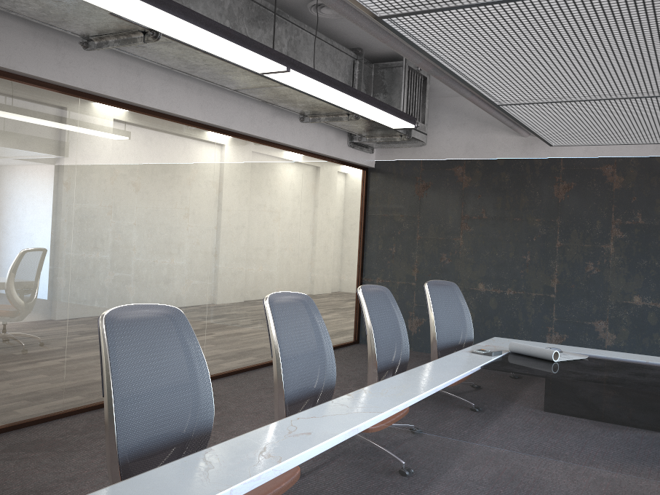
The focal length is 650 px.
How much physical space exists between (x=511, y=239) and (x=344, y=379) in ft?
9.34

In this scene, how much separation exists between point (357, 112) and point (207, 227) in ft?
6.44

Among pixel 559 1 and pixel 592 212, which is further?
pixel 592 212

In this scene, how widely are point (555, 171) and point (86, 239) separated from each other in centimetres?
535

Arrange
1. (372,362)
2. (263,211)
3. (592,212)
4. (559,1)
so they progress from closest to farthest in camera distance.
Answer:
(559,1) < (372,362) < (263,211) < (592,212)

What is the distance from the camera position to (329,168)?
806 centimetres

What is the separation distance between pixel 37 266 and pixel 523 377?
339 centimetres

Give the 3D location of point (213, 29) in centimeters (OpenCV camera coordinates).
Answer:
(-60, -113, 334)

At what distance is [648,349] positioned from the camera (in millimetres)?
7123

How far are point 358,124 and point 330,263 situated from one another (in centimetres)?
202

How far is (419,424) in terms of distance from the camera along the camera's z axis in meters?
2.49

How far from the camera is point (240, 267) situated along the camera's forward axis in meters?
6.64

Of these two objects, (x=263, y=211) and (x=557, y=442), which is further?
(x=263, y=211)

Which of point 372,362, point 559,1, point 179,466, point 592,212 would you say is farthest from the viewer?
point 592,212

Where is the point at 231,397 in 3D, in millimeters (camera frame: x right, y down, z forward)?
(-863, 1316, 5733)

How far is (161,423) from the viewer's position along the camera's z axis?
2290mm

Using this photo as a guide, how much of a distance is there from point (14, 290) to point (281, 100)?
9.03 feet

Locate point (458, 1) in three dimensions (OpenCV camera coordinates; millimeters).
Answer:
(454, -874, 2262)

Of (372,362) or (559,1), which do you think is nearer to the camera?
(559,1)

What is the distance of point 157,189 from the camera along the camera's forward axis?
5.60 metres

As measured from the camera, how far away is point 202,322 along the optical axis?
619 cm

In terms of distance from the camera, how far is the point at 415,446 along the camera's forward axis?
2.23m

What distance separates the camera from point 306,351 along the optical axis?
3.14m
